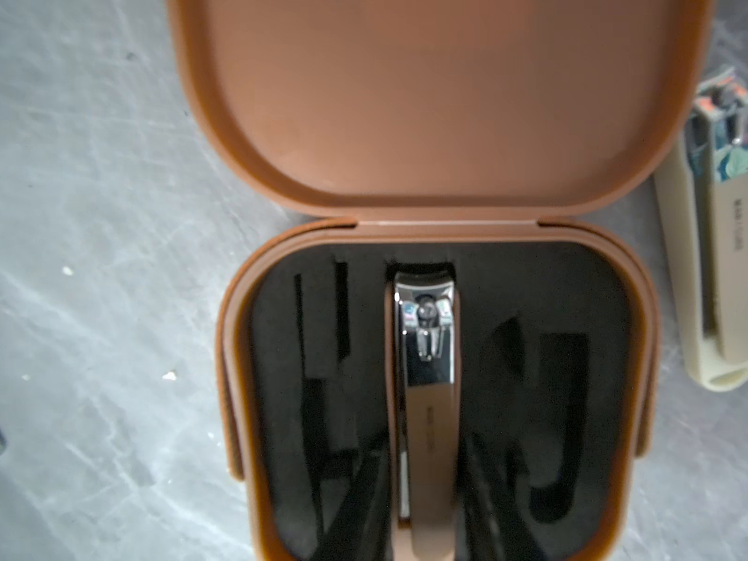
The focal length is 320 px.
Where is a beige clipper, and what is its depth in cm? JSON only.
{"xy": [718, 243], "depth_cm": 7.5}
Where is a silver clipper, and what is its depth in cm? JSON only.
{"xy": [424, 340], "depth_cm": 6.7}
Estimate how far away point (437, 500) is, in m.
0.07
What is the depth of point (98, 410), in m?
0.09
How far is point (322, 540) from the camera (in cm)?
6.1
